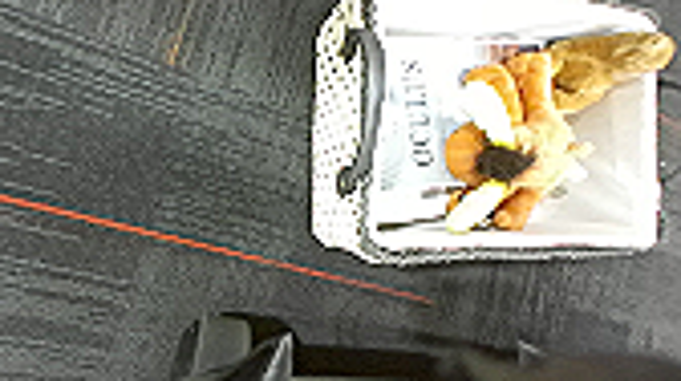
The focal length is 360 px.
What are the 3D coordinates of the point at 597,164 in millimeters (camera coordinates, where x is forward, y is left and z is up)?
(483, -350, 49)

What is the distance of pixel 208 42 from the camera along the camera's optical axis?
1.434 feet

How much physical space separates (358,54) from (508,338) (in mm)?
508

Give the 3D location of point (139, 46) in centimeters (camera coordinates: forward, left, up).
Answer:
(41.3, 22.4, 17.6)

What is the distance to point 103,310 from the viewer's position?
40.0cm

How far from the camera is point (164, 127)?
0.421 metres

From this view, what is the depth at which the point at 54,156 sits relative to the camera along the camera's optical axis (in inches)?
15.20

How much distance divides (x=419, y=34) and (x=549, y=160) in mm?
210

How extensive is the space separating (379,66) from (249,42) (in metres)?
0.250

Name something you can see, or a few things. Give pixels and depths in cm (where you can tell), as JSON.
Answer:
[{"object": "basket", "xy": [330, 131], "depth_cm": 41.9}, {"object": "orange plush toy", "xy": [516, 131]}, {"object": "dark grey carpet floor", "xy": [152, 151], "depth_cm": 41.7}]

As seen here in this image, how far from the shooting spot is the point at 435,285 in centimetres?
54.4

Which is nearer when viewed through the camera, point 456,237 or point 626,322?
point 456,237

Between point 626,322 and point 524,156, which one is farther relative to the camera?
point 626,322

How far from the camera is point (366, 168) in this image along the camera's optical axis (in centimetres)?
30.9

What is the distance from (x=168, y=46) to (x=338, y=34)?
200mm

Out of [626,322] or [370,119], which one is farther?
[626,322]

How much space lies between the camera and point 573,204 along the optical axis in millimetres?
514

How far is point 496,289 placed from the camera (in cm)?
58.1
